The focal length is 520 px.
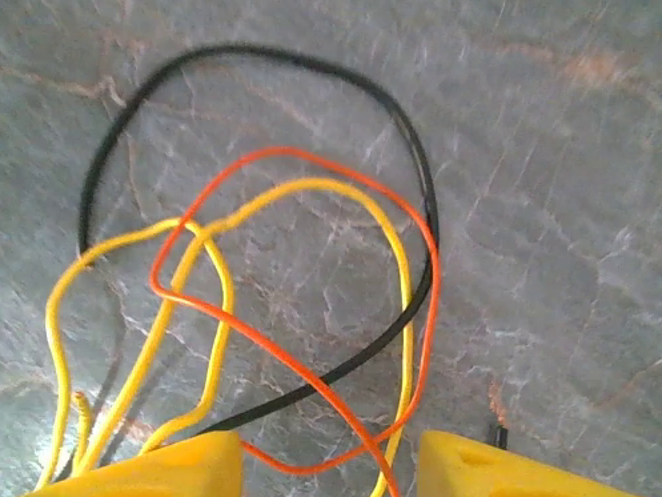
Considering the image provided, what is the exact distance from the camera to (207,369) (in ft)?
0.52

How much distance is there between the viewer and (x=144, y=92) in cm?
16.4

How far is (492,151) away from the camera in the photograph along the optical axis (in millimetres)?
159

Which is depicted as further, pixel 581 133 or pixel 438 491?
pixel 581 133

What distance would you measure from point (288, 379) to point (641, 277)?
110 mm

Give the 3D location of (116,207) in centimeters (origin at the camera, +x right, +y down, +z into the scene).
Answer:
(-6.7, -1.3, 16.3)

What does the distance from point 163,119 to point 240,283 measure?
0.06 metres

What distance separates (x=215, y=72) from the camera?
0.17 meters

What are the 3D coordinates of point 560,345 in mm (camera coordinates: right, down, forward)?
(68, 29, 154)

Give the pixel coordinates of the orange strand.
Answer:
(285, 152)

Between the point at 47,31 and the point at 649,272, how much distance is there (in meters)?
0.20

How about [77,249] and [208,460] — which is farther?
[77,249]

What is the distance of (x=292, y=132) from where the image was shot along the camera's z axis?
0.16 m

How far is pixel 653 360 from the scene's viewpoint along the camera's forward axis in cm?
15.2

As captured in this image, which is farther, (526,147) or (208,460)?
(526,147)

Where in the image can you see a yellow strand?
(324, 184)

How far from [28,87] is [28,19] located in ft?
0.07

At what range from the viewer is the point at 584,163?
157 mm

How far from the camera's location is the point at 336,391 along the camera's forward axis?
0.15 meters
